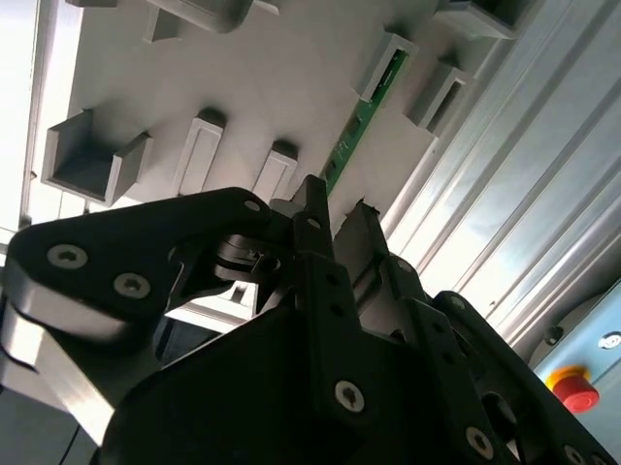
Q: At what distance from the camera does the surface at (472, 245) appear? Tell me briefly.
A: Approximately 28.8cm.
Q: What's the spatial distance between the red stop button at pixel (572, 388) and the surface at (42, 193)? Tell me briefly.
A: They're about 41.2cm apart.
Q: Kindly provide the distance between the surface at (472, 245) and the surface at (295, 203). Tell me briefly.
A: Close to 19.8cm.
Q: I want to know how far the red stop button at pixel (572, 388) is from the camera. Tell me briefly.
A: The depth is 29.1cm.
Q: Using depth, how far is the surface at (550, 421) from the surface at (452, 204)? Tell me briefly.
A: 19.8cm
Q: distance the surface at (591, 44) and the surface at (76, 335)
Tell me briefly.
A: About 28.4cm, straight-line.
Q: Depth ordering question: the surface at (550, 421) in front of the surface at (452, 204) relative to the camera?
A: Yes
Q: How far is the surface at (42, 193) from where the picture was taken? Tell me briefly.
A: Roughly 25.9cm from the viewpoint.
